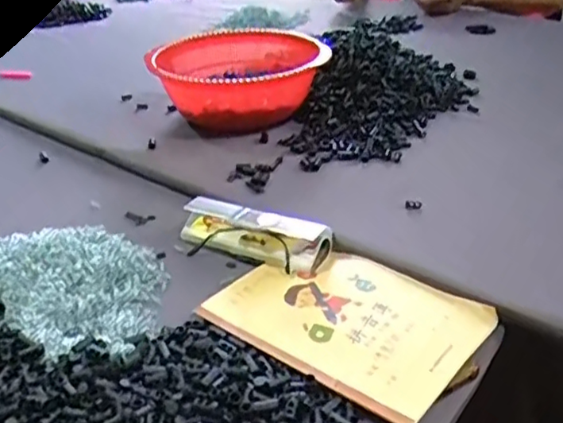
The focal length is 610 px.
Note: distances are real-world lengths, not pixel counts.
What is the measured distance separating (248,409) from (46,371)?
0.526ft

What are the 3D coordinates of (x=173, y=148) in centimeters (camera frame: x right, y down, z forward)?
(-13.9, -8.2, 78.5)

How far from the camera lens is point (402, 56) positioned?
901mm

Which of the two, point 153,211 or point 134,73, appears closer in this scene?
point 153,211

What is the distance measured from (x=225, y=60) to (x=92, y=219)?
1.149 ft

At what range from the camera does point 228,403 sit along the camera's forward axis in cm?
42.8

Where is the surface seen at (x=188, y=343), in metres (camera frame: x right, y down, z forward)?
(-0.075, 0.105, 0.488)

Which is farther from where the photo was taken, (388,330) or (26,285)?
(26,285)

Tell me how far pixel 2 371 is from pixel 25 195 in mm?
333

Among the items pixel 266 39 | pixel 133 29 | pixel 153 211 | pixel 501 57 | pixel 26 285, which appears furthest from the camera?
pixel 133 29

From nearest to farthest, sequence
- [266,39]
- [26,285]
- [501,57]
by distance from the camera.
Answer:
[26,285] → [266,39] → [501,57]

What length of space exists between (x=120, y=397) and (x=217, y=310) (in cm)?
11.3

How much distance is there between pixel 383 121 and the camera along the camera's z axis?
0.784 meters

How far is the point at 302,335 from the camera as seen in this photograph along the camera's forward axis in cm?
48.6

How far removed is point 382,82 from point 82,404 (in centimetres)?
58.7

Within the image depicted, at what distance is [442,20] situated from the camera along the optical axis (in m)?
1.351

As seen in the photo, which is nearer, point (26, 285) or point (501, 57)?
point (26, 285)

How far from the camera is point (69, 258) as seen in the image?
575 millimetres

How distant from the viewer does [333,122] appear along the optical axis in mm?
793

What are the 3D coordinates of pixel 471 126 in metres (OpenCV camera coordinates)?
(0.274, -0.122, 0.873)

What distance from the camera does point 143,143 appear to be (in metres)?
0.819

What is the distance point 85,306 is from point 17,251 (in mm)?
110

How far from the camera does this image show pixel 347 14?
1.379 metres
